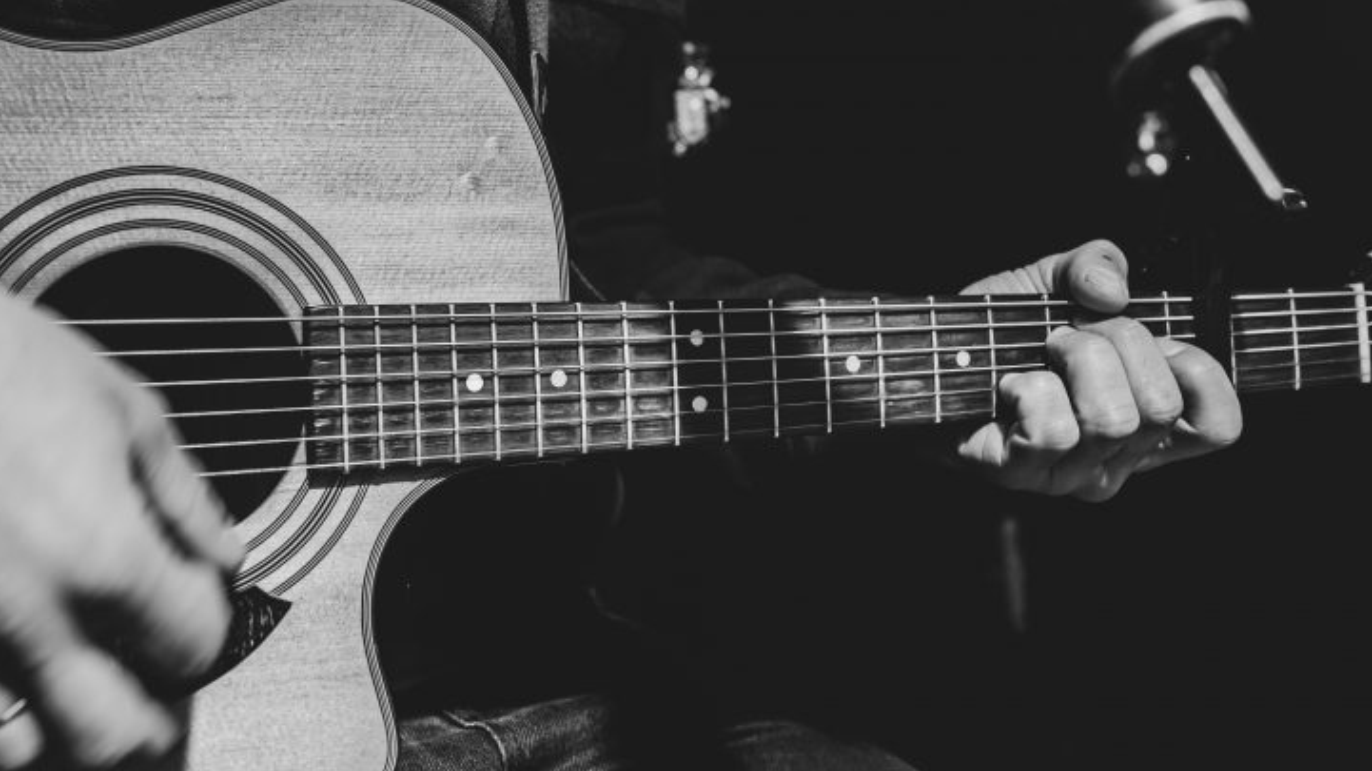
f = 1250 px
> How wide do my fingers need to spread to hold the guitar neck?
0.049 meters or so.
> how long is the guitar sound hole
It comes to about 0.096 meters.
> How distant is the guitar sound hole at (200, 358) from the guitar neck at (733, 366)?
Best guess: 0.204 meters.
